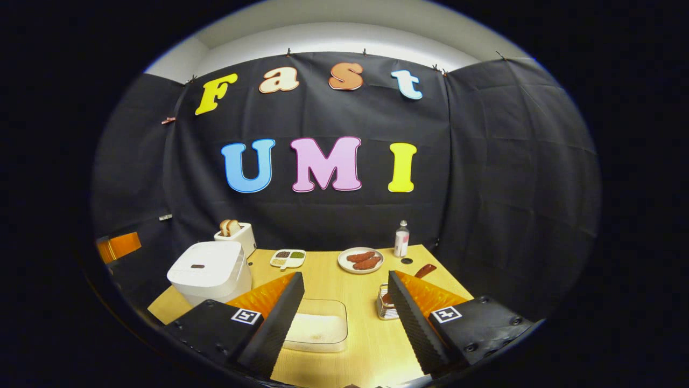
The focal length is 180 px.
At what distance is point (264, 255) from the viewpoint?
0.747m

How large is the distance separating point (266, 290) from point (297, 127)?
0.863 meters

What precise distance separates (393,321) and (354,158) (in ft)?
2.666

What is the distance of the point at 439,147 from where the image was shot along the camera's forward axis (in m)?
0.928

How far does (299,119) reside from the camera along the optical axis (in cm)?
77.9

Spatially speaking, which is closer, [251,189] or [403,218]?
[251,189]

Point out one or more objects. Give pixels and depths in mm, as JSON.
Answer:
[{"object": "wooden spoon", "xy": [424, 269], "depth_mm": 380}, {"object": "chopstick holder", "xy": [384, 305], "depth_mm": 351}]

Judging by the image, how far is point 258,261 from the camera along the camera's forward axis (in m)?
0.693

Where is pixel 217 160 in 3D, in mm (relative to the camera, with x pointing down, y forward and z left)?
(-226, 708, 679)

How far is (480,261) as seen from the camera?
2.206 ft

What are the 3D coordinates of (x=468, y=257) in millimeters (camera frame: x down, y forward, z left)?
(397, 771, -728)

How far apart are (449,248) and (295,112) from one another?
130.0cm

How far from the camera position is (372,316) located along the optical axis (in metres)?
0.388

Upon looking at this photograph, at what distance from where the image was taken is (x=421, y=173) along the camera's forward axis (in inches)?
36.88

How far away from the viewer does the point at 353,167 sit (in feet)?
2.853

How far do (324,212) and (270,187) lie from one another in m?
0.321
